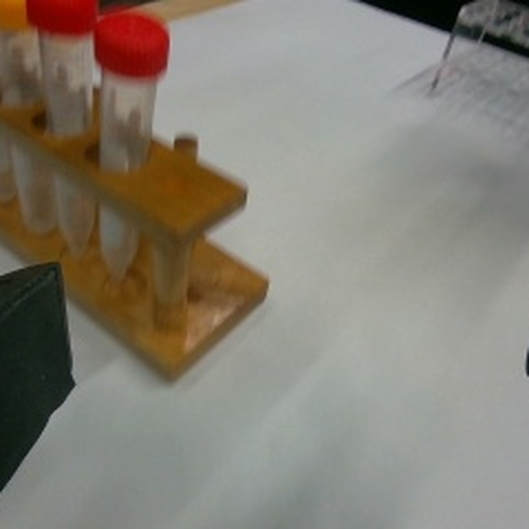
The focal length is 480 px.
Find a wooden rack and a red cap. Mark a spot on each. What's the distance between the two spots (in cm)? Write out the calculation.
Wooden rack: at (219, 287), depth ≈ 22.3 cm
Red cap: at (131, 36), depth ≈ 14.1 cm
Difference in the image plane ≈ 8.1 cm
Depth difference = 22.3 − 14.1 = 8.2 cm
Distance = √(difference in the image plane² + depth difference²) = √(8.1² + 8.2²) = 11.5 cm
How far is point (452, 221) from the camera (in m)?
0.305
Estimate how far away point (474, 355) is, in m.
0.231
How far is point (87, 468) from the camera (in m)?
0.175
